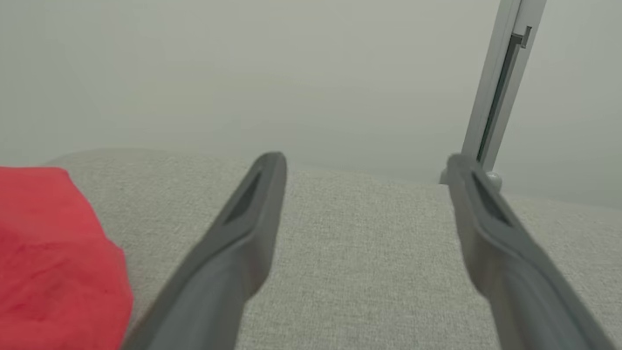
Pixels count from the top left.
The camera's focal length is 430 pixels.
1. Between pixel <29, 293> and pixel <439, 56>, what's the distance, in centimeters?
Close to 61 centimeters.
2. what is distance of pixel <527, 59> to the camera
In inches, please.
Looks like 25 inches.
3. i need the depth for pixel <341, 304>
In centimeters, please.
Maybe 29 centimeters.
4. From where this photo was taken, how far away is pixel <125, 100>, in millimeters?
Roughly 815 millimeters.
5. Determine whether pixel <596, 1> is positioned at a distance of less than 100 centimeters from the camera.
Yes.
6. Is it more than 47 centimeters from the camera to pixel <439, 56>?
Yes.
